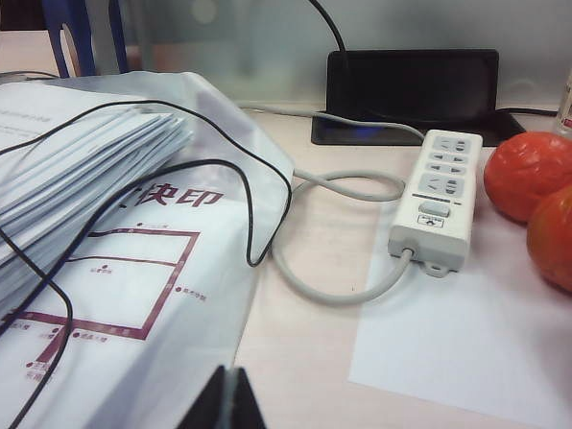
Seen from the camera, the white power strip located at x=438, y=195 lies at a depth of 36.1 cm.
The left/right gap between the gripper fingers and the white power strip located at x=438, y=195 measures 14.3 cm right.
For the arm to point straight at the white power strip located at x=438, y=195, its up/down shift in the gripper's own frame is 9.2 cm down.
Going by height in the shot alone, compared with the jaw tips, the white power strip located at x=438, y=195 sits higher.
